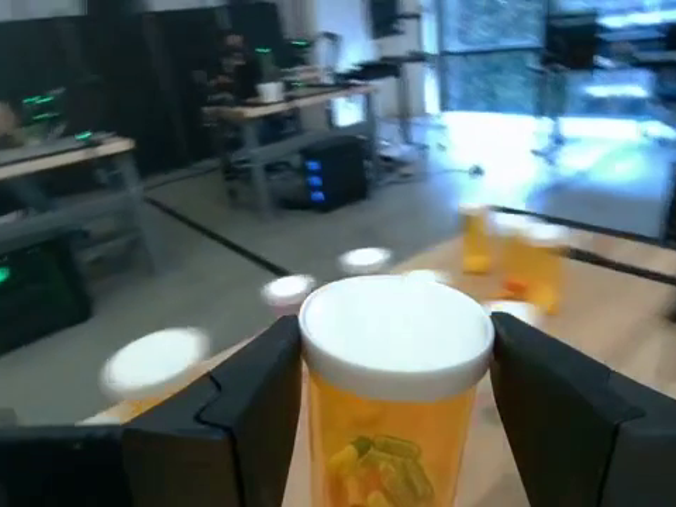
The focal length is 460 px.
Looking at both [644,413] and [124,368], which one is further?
[124,368]

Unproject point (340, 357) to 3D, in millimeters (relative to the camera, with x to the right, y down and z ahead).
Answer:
(0, 20, 87)

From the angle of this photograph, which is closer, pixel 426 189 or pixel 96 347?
pixel 96 347

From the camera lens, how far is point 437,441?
9.1 cm

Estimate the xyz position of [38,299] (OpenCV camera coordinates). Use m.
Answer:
(-1.473, 0.226, 2.265)

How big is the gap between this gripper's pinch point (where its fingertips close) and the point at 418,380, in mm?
26

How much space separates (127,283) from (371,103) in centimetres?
233.9

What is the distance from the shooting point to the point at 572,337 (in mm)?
292

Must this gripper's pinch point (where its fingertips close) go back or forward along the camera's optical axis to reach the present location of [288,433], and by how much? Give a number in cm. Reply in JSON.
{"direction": "back", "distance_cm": 1.8}

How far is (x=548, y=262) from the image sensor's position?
30.1cm

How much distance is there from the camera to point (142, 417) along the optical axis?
0.204 feet

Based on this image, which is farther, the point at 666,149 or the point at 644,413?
the point at 666,149

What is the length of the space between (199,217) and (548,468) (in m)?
3.692

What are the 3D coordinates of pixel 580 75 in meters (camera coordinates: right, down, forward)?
(2.141, -1.569, 3.946)

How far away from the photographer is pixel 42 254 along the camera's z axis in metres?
2.253

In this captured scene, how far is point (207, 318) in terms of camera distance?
222.3 centimetres

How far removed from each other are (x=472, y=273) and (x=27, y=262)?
244.8 centimetres

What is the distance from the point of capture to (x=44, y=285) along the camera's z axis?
2270 mm

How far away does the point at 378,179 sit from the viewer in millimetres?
3862

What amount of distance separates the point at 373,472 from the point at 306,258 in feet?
8.550

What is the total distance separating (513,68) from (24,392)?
182.07 inches

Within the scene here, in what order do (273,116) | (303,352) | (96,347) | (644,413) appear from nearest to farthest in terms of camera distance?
1. (644,413)
2. (303,352)
3. (96,347)
4. (273,116)

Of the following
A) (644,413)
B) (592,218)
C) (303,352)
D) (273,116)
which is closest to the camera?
(644,413)

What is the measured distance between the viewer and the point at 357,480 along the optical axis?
0.095 metres

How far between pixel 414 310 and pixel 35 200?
2891mm

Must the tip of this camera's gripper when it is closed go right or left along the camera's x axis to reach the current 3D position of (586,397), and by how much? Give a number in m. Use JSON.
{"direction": "right", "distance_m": 0.023}

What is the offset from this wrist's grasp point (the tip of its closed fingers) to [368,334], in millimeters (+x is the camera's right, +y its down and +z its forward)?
(-7, -3, -14)
